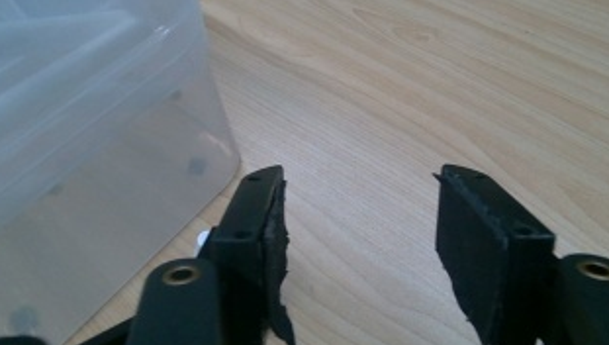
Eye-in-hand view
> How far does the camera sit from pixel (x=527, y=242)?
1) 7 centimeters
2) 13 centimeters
1)
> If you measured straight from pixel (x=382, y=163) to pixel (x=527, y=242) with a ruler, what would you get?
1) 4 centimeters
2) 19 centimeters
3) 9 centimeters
2)
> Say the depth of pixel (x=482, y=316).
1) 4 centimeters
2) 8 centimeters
2)
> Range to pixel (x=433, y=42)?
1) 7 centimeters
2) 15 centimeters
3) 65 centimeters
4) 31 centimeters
4)
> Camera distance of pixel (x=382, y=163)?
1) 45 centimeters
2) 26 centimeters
2)
